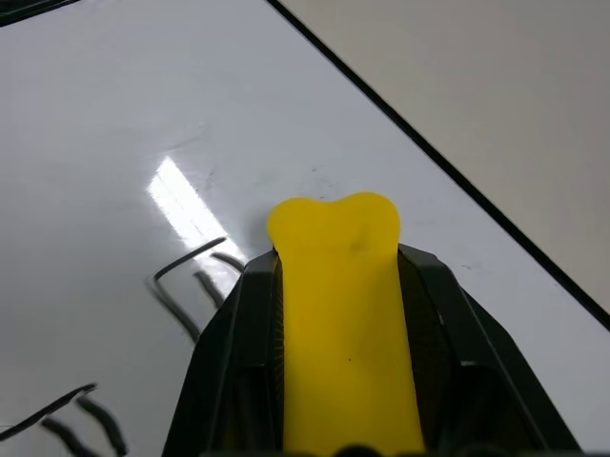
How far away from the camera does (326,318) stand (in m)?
0.086

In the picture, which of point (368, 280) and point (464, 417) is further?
point (368, 280)

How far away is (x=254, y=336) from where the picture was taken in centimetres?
6.5

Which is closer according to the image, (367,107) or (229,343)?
(229,343)

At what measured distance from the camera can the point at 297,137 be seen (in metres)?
0.127

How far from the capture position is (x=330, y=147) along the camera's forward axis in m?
0.126

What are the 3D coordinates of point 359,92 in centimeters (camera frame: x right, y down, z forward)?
(2.1, -4.8, 13.4)

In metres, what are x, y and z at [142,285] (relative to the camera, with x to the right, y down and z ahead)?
(-0.044, 0.016, 0.105)

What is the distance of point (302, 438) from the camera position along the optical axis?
7.5 cm

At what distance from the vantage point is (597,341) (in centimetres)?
10.6

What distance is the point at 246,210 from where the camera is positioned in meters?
0.117

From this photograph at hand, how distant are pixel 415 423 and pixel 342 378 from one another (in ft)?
0.054

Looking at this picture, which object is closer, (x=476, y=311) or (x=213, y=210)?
(x=476, y=311)

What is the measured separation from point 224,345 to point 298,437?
27mm

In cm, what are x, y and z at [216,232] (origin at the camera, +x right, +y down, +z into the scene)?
(-2.5, 0.1, 11.4)

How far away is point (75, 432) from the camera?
0.086m

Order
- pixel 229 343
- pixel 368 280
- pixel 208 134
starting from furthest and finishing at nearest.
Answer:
1. pixel 208 134
2. pixel 368 280
3. pixel 229 343

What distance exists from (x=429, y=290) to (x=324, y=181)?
0.194ft

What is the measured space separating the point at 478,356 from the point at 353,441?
3.1cm

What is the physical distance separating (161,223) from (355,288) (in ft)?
0.202

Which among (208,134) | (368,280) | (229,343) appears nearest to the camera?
(229,343)

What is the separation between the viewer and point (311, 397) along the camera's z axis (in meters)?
0.078

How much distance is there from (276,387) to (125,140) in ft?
0.317
